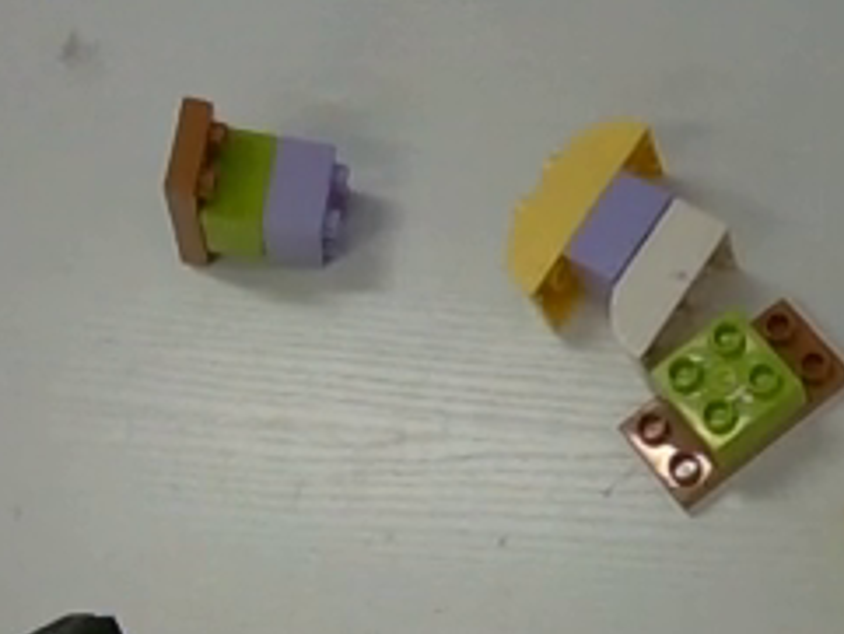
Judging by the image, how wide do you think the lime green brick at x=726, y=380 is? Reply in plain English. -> To grasp the lime green brick at x=726, y=380, the gripper must open about 0.034 m.
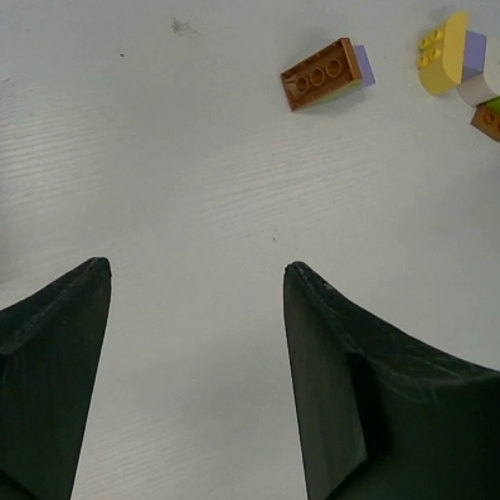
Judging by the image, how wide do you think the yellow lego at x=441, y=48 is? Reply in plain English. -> To grasp the yellow lego at x=441, y=48, the gripper must open about 0.037 m.
